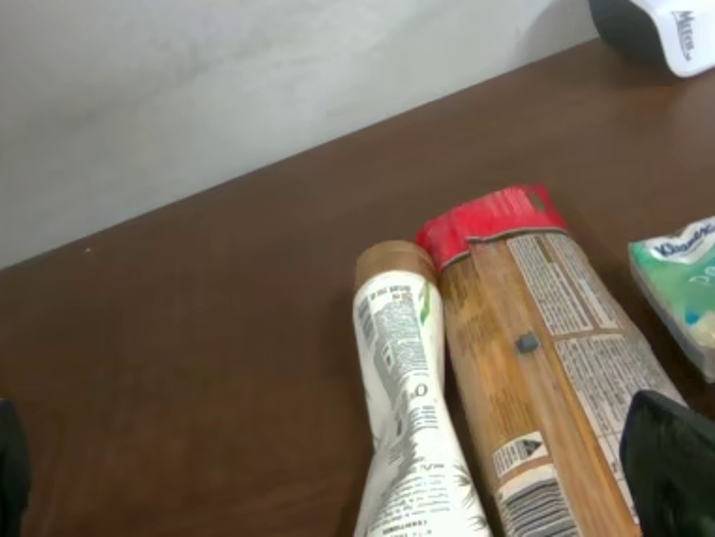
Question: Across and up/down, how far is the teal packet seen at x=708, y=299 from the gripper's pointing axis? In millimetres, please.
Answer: right 164 millimetres, down 75 millimetres

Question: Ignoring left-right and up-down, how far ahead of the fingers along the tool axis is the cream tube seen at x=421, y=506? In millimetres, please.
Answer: 81 millimetres

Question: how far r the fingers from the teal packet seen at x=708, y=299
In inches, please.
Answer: 9.2 inches

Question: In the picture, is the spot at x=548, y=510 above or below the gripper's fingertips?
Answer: below

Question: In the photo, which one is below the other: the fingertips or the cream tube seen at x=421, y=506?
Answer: the cream tube seen at x=421, y=506

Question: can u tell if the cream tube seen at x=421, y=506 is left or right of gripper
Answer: right

